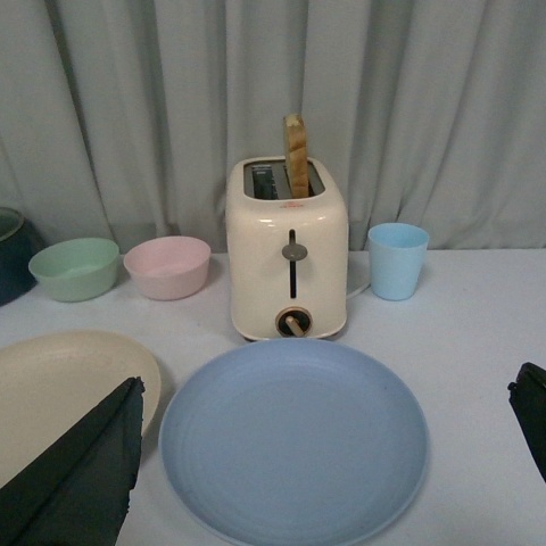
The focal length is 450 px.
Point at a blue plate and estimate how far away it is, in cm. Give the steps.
Pixel: (294, 439)
Opposite edges: (159, 442), (428, 442)
Apparent size = 428 − 159 = 269 px
Actual size ≈ 22.1 cm
Distance from the camera = focal length × actual size / apparent size = 450 × 22.1 / 269 = 37.0 cm
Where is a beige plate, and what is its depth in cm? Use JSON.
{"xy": [16, 415], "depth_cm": 42.7}
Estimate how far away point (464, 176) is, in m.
0.626
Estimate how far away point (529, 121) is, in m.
0.581
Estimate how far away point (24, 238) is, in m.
0.612
